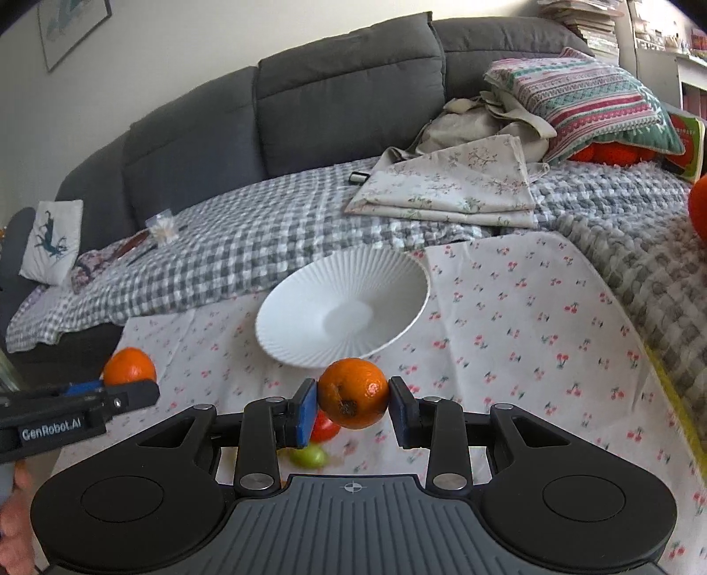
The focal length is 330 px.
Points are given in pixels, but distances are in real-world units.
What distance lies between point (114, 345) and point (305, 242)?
0.441 metres

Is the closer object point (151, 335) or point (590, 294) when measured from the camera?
point (590, 294)

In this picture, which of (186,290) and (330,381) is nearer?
(330,381)

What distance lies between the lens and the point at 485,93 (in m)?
0.645

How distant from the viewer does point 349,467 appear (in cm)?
25.9

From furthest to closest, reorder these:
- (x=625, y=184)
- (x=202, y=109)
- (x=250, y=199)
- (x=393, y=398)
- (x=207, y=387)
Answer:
(x=202, y=109)
(x=250, y=199)
(x=625, y=184)
(x=207, y=387)
(x=393, y=398)

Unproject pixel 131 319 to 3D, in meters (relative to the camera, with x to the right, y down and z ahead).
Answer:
(-0.451, 0.028, 0.559)

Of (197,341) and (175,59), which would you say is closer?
(197,341)

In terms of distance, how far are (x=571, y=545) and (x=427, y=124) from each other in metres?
0.921

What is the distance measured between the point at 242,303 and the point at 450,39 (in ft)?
3.109

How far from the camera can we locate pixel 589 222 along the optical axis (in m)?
0.354

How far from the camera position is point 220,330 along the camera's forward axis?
0.473 m

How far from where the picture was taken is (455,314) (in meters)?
0.370

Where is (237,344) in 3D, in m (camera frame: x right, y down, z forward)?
(-0.160, 0.054, 0.433)

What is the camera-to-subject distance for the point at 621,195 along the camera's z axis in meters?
0.410

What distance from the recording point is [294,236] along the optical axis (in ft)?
1.740

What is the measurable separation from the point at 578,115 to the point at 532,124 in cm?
10.3

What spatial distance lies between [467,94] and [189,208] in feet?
2.980

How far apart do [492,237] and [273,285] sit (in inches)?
13.26

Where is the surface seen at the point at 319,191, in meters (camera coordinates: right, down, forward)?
(-0.077, -0.254, 0.702)

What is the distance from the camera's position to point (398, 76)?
0.751 metres

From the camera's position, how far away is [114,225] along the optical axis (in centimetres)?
102.5

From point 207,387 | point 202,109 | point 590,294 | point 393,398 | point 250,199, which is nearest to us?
point 393,398
